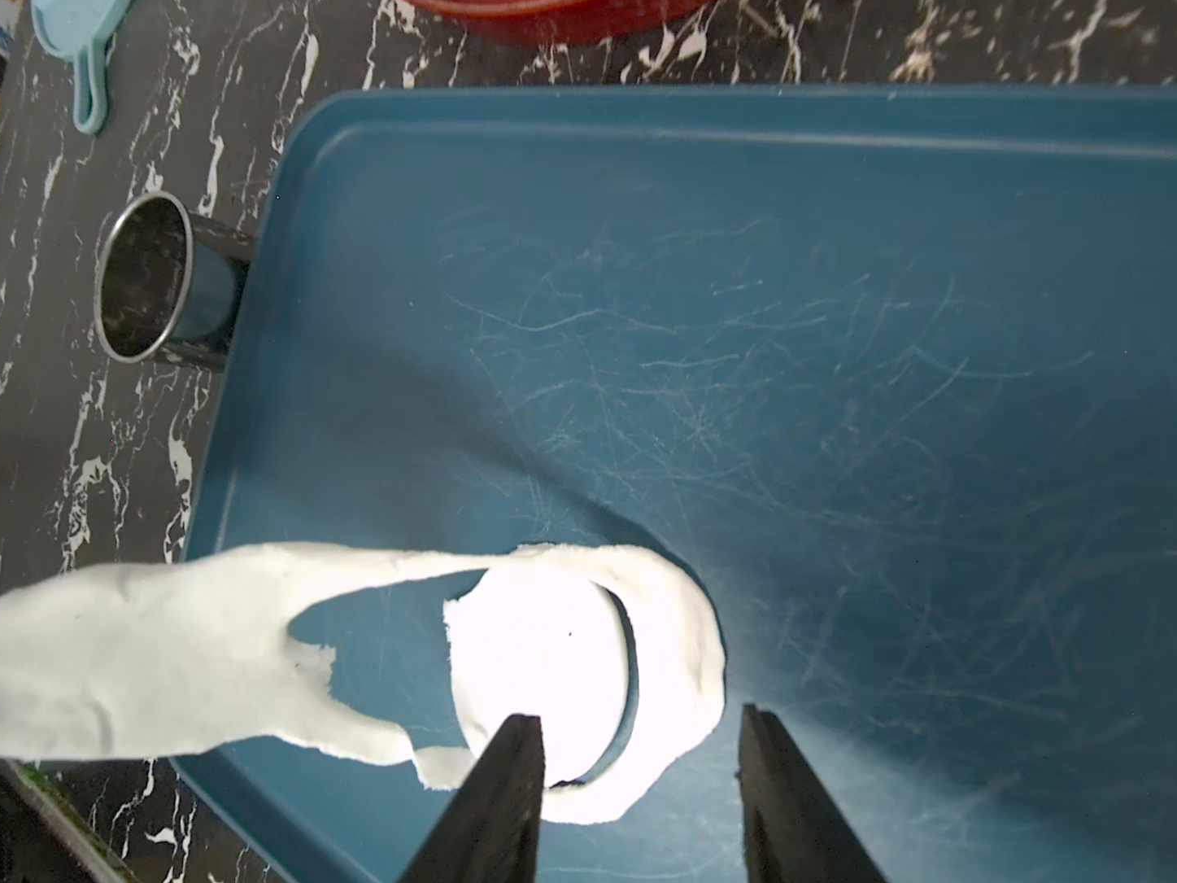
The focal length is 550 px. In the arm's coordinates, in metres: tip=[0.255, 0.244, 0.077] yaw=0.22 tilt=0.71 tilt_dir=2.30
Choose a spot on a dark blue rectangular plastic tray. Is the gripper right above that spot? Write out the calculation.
Dark blue rectangular plastic tray: at (898, 313)
Going straight down, the gripper lands at: (727, 659)
Gap right in the picture ≈ 0.046 m
Gap up in the picture ≈ 0.084 m
Picture right, in the arm's axes = (cos(yaw), sin(yaw)) = (cos(0.22), sin(0.22)) = (0.976, 0.218)
Picture up, in the arm's axes = (-sin(yaw), cos(yaw)) = (-0.218, 0.976)
Move = gap right · picture right + gap up · picture up = 0.046 · (0.976, 0.218) + 0.084 · (-0.218, 0.976) = (0.027, 0.092) m
Goal = tip + move = (0.255, 0.244) + (0.027, 0.092) = (0.282, 0.336) m
Distance to move = √(0.027² + 0.092²) = 0.096 m
Lined up (within 0.02 m)? 0.096 ≥ 0.02, so no
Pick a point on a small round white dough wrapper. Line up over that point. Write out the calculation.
Small round white dough wrapper: at (536, 652)
Going straight down, the gripper lands at: (727, 659)
Gap right in the picture ≈ -0.059 m
Gap up in the picture ≈ -0.003 m
Picture right, in the arm's axes = (cos(yaw), sin(yaw)) = (cos(0.22), sin(0.22)) = (0.976, 0.218)
Picture up, in the arm's axes = (-sin(yaw), cos(yaw)) = (-0.218, 0.976)
Move = gap right · picture right + gap up · picture up = -0.059 · (0.976, 0.218) + (-0.003) · (-0.218, 0.976) = (-0.057, -0.016) m
Goal = tip + move = (0.255, 0.244) + (-0.057, -0.016) = (0.198, 0.228) m
Distance to move = √((-0.057)² + (-0.016)²) = 0.059 m
Lined up before moving (within 0.02 m)? 0.059 ≥ 0.02, so no
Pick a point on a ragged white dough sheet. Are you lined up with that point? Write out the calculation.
Ragged white dough sheet: at (138, 652)
Going straight down, the gripper lands at: (727, 659)
Gap right in the picture ≈ -0.107 m
Gap up in the picture ≈ 0.008 m
Picture right, in the arm's axes = (cos(yaw), sin(yaw)) = (cos(0.22), sin(0.22)) = (0.976, 0.218)
Picture up, in the arm's axes = (-sin(yaw), cos(yaw)) = (-0.218, 0.976)
Move = gap right · picture right + gap up · picture up = -0.107 · (0.976, 0.218) + 0.008 · (-0.218, 0.976) = (-0.106, -0.016) m
Goal = tip + move = (0.255, 0.244) + (-0.106, -0.016) = (0.149, 0.228) m
Distance to move = √((-0.106)² + (-0.016)²) = 0.107 m
Lined up (within 0.02 m)? 0.107 ≥ 0.02, so no
